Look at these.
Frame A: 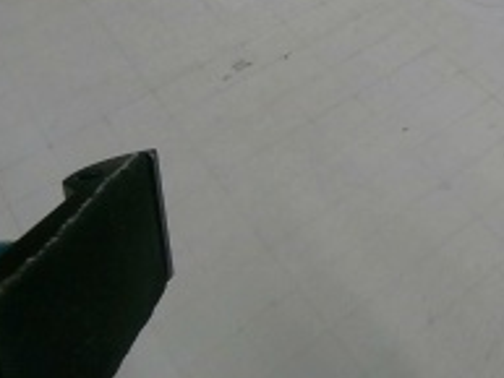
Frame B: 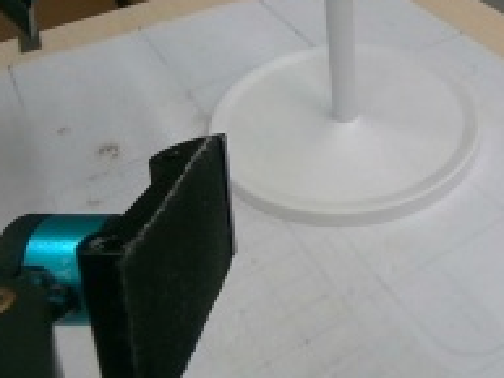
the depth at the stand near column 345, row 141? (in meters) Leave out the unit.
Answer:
0.415
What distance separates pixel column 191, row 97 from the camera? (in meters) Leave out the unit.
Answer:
0.502
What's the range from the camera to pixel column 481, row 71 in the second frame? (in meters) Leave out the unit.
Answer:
0.471
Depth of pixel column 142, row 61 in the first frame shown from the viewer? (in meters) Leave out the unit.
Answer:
0.279
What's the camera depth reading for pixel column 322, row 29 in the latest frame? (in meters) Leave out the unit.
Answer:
0.556
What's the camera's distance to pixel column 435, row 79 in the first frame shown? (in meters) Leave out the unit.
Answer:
0.246
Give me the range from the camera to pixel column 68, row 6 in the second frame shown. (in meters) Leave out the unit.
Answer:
1.946
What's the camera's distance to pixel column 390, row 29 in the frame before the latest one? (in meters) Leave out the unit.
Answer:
0.266
